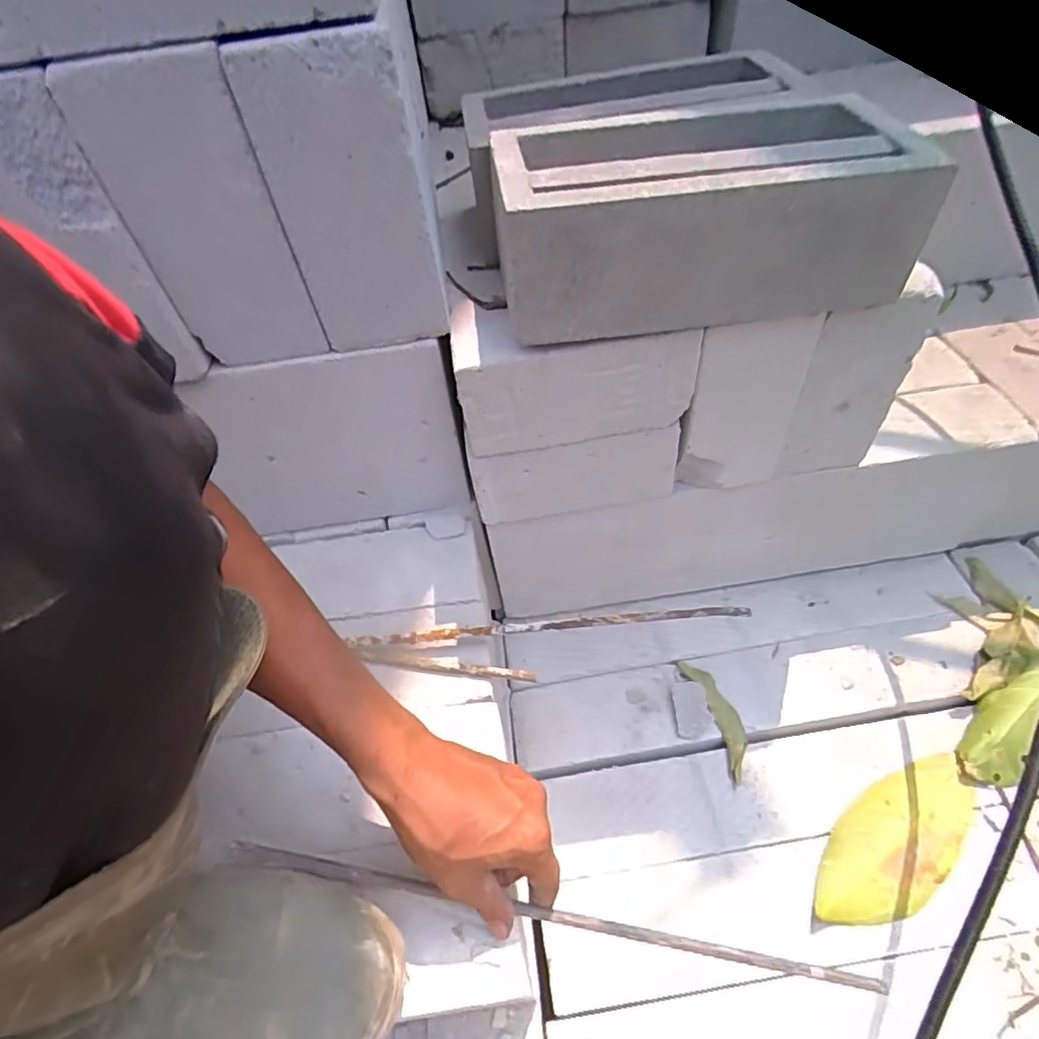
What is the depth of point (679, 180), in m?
0.443
